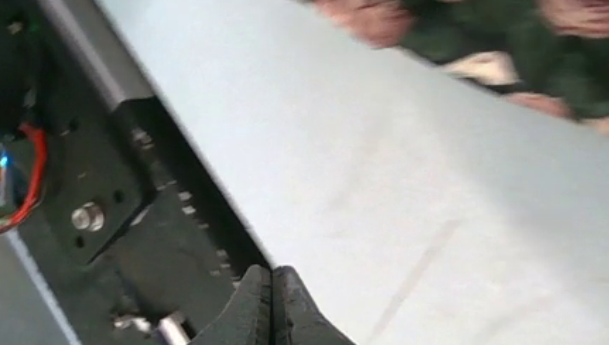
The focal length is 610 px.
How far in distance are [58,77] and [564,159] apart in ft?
0.70

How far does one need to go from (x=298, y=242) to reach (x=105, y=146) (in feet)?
0.33

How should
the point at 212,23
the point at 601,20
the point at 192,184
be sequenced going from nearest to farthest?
the point at 601,20 < the point at 212,23 < the point at 192,184

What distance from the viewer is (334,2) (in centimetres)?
17.4

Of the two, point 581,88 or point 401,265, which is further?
point 401,265

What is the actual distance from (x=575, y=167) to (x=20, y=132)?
9.51 inches

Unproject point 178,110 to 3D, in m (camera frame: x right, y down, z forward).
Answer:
(-0.053, -0.025, 0.253)

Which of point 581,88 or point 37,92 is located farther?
point 37,92

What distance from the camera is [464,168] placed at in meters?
0.20

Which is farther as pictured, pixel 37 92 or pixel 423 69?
pixel 37 92

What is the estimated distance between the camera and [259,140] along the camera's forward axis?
0.770 ft

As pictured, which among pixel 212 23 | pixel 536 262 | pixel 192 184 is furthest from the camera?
pixel 192 184

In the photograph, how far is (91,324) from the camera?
12.14 inches

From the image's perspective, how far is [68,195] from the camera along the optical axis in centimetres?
28.7

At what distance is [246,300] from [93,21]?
0.20m

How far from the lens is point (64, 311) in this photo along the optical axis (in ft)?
1.05

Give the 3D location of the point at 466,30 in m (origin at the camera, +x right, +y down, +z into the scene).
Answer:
(0.046, -0.040, 0.178)

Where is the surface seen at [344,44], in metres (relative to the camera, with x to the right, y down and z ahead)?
(0.013, -0.043, 0.209)

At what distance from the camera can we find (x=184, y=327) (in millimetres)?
273

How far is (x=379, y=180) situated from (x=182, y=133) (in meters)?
0.10

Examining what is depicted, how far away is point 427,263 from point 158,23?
143 millimetres

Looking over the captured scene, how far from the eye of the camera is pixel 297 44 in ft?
0.72

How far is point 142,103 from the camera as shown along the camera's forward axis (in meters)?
0.27
